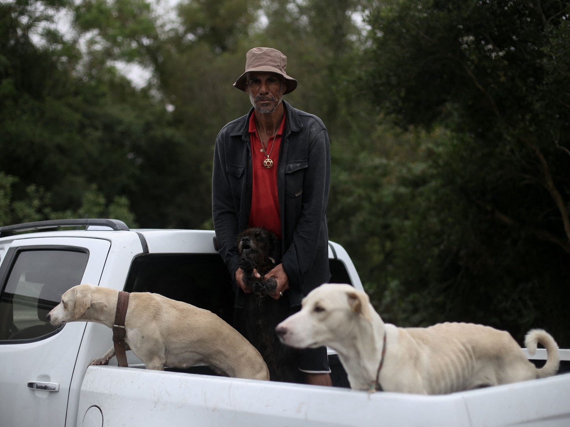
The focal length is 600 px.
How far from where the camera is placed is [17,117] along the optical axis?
49.6 feet

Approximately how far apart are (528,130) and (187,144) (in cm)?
2114

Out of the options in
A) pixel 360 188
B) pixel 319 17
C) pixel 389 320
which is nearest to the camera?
pixel 389 320

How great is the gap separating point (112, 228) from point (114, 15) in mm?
26365

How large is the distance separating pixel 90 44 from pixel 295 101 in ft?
23.8

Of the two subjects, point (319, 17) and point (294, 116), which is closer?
point (294, 116)

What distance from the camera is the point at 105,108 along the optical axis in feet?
72.3

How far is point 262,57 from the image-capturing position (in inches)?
133

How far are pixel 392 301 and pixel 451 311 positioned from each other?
7.22 ft

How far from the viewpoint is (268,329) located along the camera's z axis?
3.24m

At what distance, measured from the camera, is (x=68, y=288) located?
3305mm

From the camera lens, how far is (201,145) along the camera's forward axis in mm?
25991

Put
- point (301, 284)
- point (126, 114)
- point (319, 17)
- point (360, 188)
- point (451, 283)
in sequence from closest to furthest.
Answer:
point (301, 284), point (451, 283), point (360, 188), point (319, 17), point (126, 114)

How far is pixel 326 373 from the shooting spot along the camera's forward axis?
3.25 metres

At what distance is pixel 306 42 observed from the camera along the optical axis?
1987 cm

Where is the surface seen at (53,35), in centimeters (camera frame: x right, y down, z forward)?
(-625, -481, 1629)

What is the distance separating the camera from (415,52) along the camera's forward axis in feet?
21.6

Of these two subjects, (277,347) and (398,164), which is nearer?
(277,347)

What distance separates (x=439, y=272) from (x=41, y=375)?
620 cm

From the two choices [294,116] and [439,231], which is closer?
[294,116]

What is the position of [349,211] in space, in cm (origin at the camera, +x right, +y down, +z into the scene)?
(149, -5, 1396)

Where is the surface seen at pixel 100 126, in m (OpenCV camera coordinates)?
(-6.42, -3.03, 20.98)

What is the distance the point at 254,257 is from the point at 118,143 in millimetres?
21589
